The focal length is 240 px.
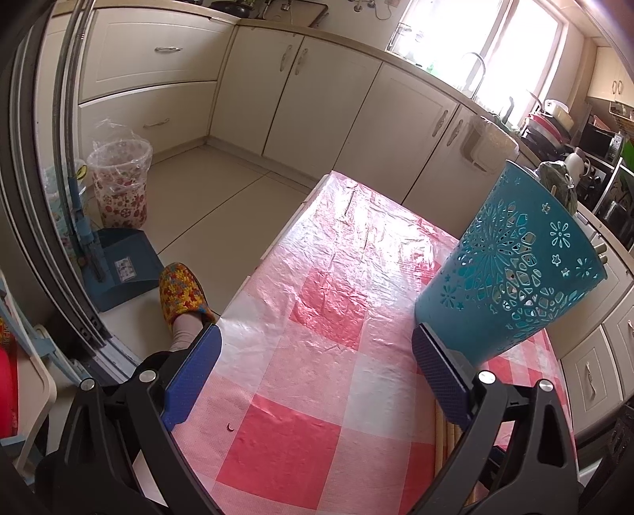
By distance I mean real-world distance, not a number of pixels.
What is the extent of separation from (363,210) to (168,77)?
1020 millimetres

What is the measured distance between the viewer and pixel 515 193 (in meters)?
0.118

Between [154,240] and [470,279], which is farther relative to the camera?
[154,240]

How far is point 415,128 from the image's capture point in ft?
2.906

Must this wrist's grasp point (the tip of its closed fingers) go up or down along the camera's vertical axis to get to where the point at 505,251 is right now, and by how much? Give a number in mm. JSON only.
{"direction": "up", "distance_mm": 39}

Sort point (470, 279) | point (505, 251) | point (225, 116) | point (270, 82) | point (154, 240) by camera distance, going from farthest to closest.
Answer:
point (225, 116) > point (270, 82) > point (154, 240) > point (470, 279) > point (505, 251)

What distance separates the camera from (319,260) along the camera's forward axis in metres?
0.211

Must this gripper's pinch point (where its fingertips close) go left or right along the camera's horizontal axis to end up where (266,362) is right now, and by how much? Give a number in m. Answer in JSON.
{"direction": "left", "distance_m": 0.029}

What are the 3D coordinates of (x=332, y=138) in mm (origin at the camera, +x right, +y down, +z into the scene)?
(78, -550, 1031)

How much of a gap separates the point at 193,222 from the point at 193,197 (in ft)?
0.545

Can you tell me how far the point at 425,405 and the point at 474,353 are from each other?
0.060 meters

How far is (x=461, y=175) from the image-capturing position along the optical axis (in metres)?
0.928

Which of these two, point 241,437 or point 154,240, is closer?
point 241,437

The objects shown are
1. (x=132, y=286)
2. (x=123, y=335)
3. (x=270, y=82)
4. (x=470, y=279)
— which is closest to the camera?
(x=470, y=279)

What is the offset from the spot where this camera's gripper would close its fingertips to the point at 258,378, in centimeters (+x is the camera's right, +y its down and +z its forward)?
(-3.2, 3.4, -0.7)

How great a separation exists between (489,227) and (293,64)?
1130 millimetres

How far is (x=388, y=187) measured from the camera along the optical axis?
3.578 feet

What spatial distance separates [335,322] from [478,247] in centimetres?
12.2

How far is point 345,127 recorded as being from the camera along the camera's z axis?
98.3 cm

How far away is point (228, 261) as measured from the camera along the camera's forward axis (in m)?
0.745

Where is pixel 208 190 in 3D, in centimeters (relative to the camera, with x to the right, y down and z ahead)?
(-45.7, -28.5, 94.7)

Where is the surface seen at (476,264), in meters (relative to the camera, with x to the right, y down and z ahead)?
(0.119, 0.006, 0.152)

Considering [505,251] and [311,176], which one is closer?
[505,251]

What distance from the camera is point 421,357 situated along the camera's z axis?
3.86 inches

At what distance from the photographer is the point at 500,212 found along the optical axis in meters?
0.133

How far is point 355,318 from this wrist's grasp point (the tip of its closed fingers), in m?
0.063

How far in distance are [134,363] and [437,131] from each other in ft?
4.321
